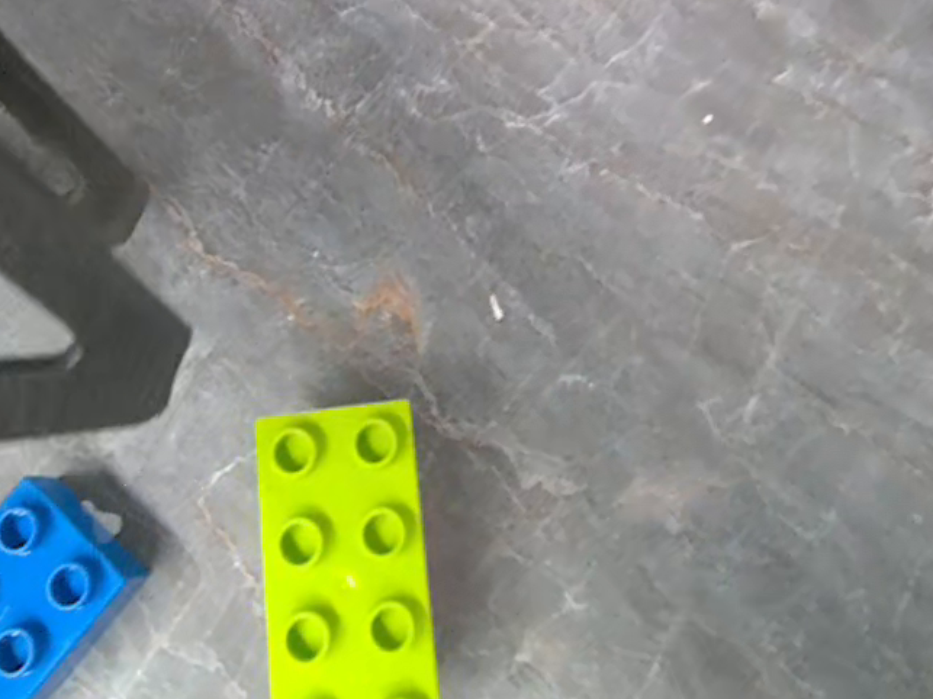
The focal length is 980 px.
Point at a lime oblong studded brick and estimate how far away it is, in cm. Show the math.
Location: (344, 524)
Endpoints: (266, 601), (426, 586)
Apparent size = sqrt((426 - 266)^2 + (601 - 586)^2) = 161 px
Actual size: about 3.1 cm
Depth = focal length * actual size / apparent size = 980 * 3.1 / 161 = 18.9 cm
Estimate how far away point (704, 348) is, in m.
0.24
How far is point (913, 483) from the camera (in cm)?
22.8
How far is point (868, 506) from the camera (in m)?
0.23
